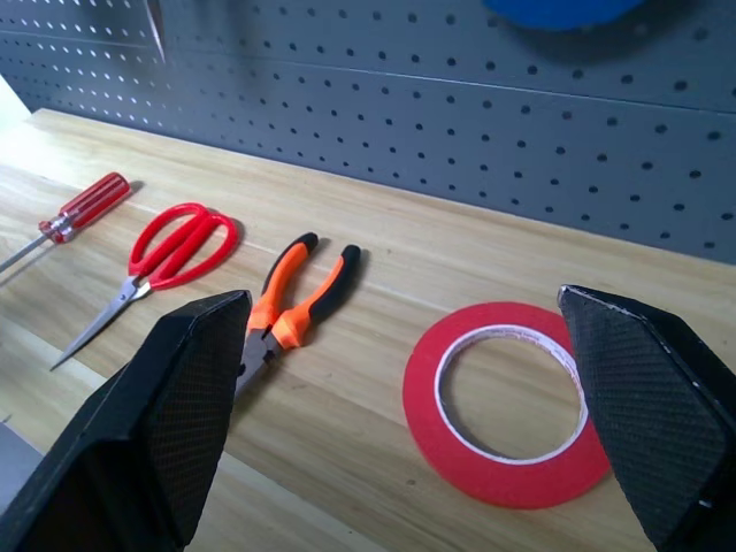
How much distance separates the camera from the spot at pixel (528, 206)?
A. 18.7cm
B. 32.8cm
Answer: B
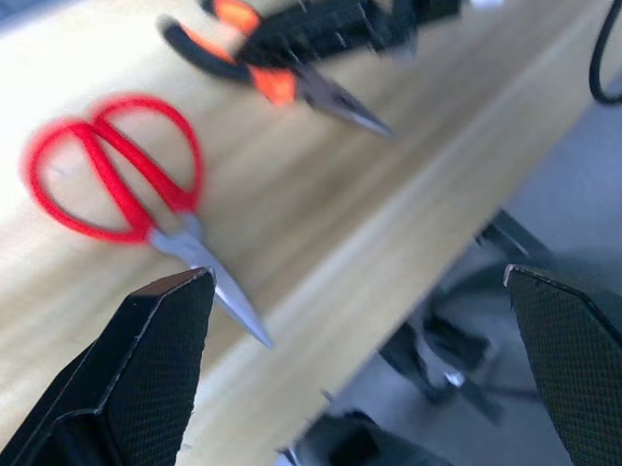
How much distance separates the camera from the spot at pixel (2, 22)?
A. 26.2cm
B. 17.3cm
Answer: A
